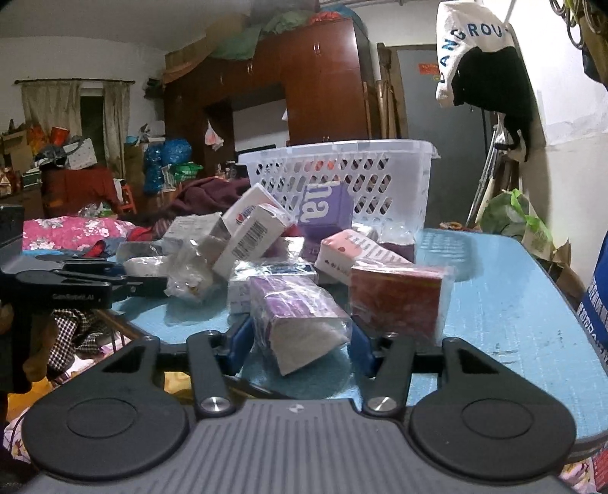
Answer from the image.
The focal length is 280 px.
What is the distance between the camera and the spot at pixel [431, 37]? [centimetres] around 206.7 centimetres
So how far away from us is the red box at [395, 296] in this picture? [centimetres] around 15.2 centimetres
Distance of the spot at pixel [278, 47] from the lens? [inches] around 91.1 inches
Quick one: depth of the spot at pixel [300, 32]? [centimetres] around 216.4 centimetres
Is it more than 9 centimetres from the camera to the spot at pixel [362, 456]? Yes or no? no
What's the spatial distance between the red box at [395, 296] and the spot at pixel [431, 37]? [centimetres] around 324.6 centimetres
